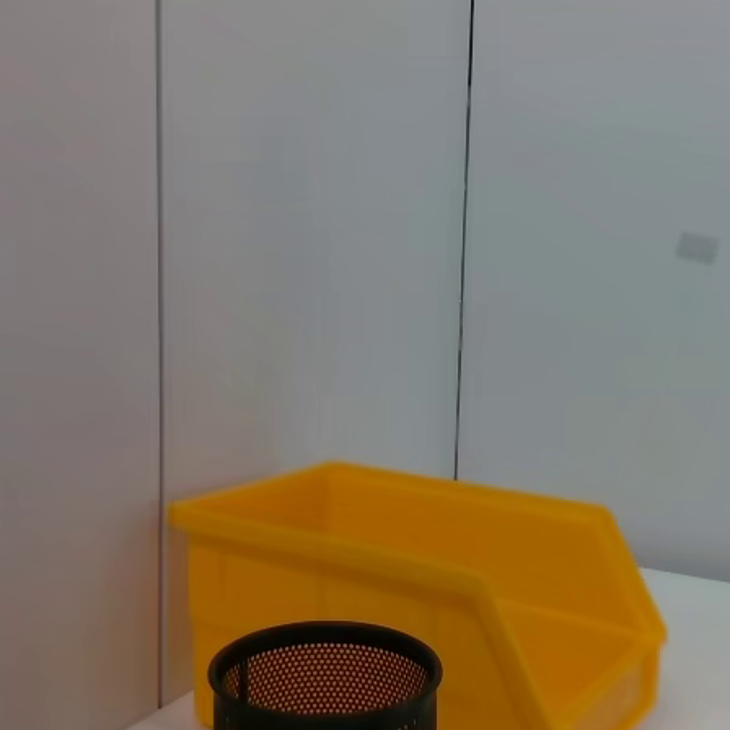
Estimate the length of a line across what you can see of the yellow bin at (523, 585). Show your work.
True span ~ 23.3 cm
Opposite edges: (190, 581), (658, 652)
Span in the image = sqrt((658 - 190)**2 + (652 - 581)**2) = 473 px
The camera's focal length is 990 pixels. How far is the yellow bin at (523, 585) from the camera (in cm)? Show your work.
Depth = focal length * true span / span in the image = 990 * 23.3 / 473 = 48.8 cm
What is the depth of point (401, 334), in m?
0.77
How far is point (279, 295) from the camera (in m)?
0.62
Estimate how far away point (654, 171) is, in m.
0.80
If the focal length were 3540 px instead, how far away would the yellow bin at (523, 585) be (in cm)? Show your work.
Depth = focal length * true span / span in the image = 3540 * 23.3 / 473 = 174.4 cm
